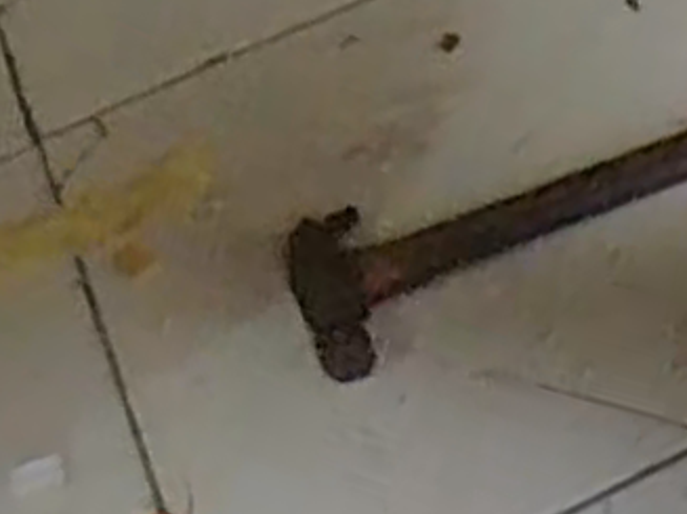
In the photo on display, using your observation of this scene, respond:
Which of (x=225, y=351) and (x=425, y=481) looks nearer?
(x=425, y=481)

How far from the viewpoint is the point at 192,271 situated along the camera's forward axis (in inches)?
32.08

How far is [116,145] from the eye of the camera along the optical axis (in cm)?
88.9

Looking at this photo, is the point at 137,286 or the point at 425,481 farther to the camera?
the point at 137,286

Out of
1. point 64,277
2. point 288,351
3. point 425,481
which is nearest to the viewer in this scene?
point 425,481

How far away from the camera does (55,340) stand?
79.6cm

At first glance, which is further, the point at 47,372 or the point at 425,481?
the point at 47,372

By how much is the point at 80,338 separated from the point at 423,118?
224 millimetres

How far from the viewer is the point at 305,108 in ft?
2.87

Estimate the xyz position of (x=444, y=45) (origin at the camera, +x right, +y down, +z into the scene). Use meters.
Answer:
(0.059, -0.125, 0.880)

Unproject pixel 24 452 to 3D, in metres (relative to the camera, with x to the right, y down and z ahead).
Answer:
(-0.152, 0.093, 0.753)

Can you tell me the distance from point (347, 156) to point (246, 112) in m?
0.07

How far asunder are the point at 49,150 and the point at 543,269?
13.12 inches

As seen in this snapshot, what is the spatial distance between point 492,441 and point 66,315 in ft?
0.81

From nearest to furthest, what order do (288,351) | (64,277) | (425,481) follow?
(425,481)
(288,351)
(64,277)

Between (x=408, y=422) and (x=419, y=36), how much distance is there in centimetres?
27.9

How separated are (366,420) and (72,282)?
203 mm

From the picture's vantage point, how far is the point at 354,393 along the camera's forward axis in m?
0.72

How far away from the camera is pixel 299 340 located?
751mm

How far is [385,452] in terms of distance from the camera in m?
0.69

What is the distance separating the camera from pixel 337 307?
75.3 centimetres

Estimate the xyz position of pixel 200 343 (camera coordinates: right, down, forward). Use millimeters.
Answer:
(-71, 43, 774)

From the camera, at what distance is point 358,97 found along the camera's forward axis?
2.866 ft
